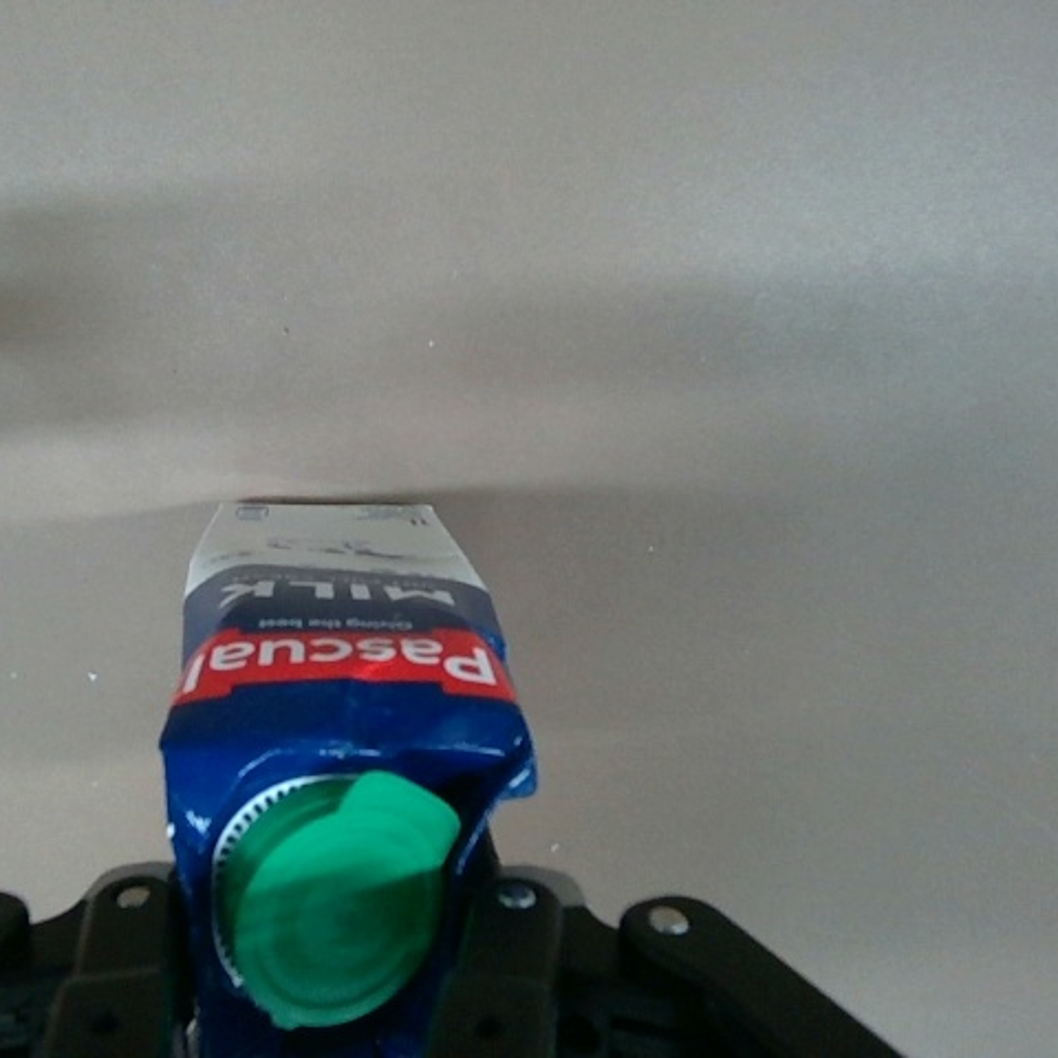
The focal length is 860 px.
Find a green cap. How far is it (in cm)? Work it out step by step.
Pixel: (331, 887)
Opposite edges: (218, 875), (436, 922)
Apparent size = sqrt((436 - 218)^2 + (922 - 875)^2) = 223 px
True size ≈ 3.0 cm
Depth = focal length * true size / apparent size = 860 * 3.0 / 223 = 11.6 cm
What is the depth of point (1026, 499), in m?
0.31
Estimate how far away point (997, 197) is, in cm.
28.5
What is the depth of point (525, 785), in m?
0.12
